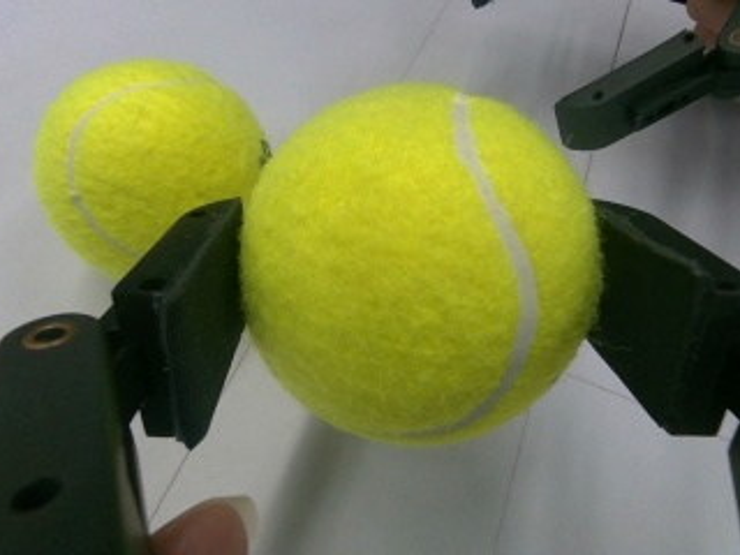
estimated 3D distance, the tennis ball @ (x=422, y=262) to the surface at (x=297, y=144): 1.3 inches.
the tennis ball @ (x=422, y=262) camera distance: 3.0 inches.
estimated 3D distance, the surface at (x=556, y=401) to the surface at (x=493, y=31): 7.8 inches.
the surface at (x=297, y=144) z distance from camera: 3.5 inches.
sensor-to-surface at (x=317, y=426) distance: 6.1 inches.
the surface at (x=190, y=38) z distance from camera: 9.3 inches.
